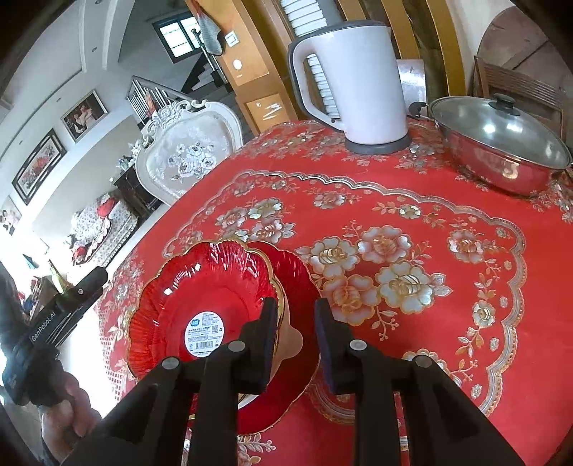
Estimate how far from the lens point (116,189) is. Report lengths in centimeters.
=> ~270.7 cm
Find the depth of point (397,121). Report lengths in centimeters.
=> ~31.5 cm
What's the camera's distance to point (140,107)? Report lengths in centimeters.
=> ~241.9 cm
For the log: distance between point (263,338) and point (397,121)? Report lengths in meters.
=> ~0.400 m
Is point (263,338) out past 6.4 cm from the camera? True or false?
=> true
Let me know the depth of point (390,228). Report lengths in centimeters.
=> ~24.5 cm
